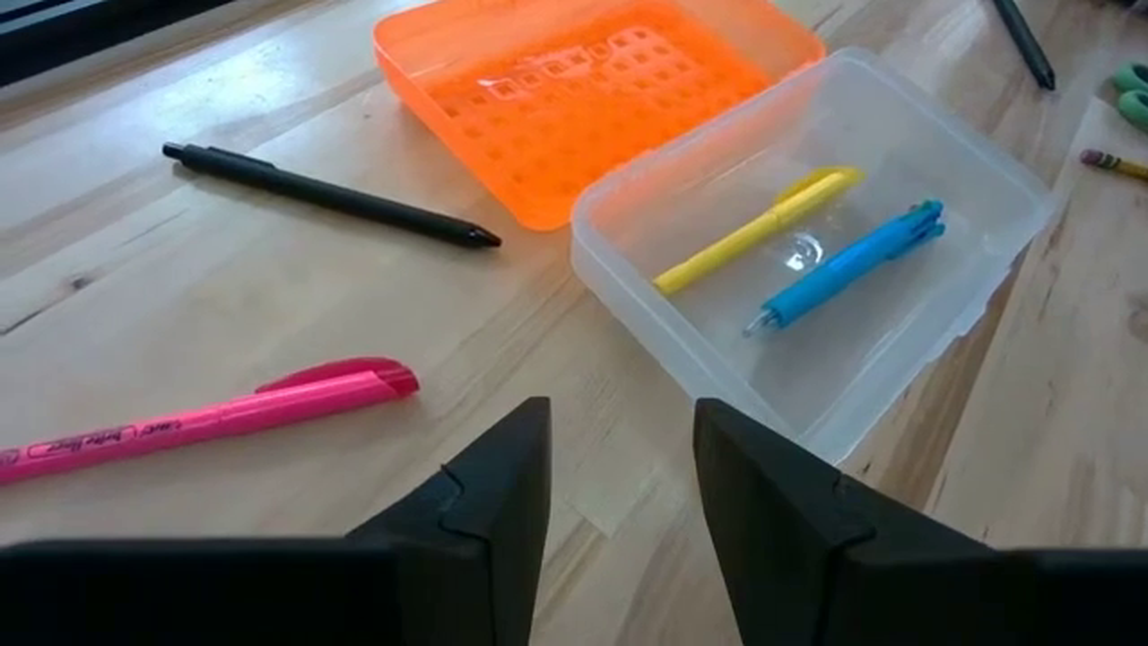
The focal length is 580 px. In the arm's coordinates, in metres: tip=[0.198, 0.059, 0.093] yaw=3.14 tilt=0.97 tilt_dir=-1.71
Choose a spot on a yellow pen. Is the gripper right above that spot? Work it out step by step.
Yellow pen: at (827, 182)
Going straight down, the gripper lands at: (553, 557)
Gap right in the picture ≈ 0.132 m
Gap up in the picture ≈ 0.179 m
Picture right, in the arm's axes = (cos(yaw), sin(yaw)) = (cos(3.14), sin(3.14)) = (-1.000, 0.002)
Picture up, in the arm's axes = (-sin(yaw), cos(yaw)) = (-0.002, -1.000)
Move = gap right × picture right + gap up × picture up = 0.132 × (-1.000, 0.002) + 0.179 × (-0.002, -1.000) = (-0.132, -0.179) m
Goal = tip + move = (0.198, 0.059) + (-0.132, -0.179) = (0.066, -0.120) m
Length of the move = √((-0.132)² + (-0.179)²) = 0.222 m
Lined up (within 0.02 m)? 0.222 ≥ 0.02, so no
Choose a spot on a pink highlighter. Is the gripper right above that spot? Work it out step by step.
Pink highlighter: at (341, 386)
Going straight down, the gripper lands at: (553, 557)
Gap right in the picture ≈ -0.076 m
Gap up in the picture ≈ 0.049 m
Picture right, in the arm's axes = (cos(yaw), sin(yaw)) = (cos(3.14), sin(3.14)) = (-1.000, 0.002)
Picture up, in the arm's axes = (-sin(yaw), cos(yaw)) = (-0.002, -1.000)
Move = gap right × picture right + gap up × picture up = -0.076 × (-1.000, 0.002) + 0.049 × (-0.002, -1.000) = (0.076, -0.049) m
Goal = tip + move = (0.198, 0.059) + (0.076, -0.049) = (0.274, 0.010) m
Length of the move = √(0.076² + (-0.049)²) = 0.090 m
Lined up (within 0.02 m)? 0.090 ≥ 0.02, so no
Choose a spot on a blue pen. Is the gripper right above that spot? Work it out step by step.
Blue pen: at (903, 234)
Going straight down, the gripper lands at: (553, 557)
Gap right in the picture ≈ 0.163 m
Gap up in the picture ≈ 0.148 m
Picture right, in the arm's axes = (cos(yaw), sin(yaw)) = (cos(3.14), sin(3.14)) = (-1.000, 0.002)
Picture up, in the arm's axes = (-sin(yaw), cos(yaw)) = (-0.002, -1.000)
Move = gap right × picture right + gap up × picture up = 0.163 × (-1.000, 0.002) + 0.148 × (-0.002, -1.000) = (-0.163, -0.148) m
Goal = tip + move = (0.198, 0.059) + (-0.163, -0.148) = (0.035, -0.089) m
Length of the move = √((-0.163)² + (-0.148)²) = 0.220 m
Lined up (within 0.02 m)? 0.220 ≥ 0.02, so no
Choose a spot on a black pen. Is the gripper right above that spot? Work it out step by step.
Black pen: at (217, 162)
Going straight down, the gripper lands at: (553, 557)
Gap right in the picture ≈ -0.146 m
Gap up in the picture ≈ 0.146 m
Picture right, in the arm's axes = (cos(yaw), sin(yaw)) = (cos(3.14), sin(3.14)) = (-1.000, 0.002)
Picture up, in the arm's axes = (-sin(yaw), cos(yaw)) = (-0.002, -1.000)
Move = gap right × picture right + gap up × picture up = -0.146 × (-1.000, 0.002) + 0.146 × (-0.002, -1.000) = (0.146, -0.146) m
Goal = tip + move = (0.198, 0.059) + (0.146, -0.146) = (0.344, -0.087) m
Length of the move = √(0.146² + (-0.146)²) = 0.206 m
Lined up (within 0.02 m)? 0.206 ≥ 0.02, so no
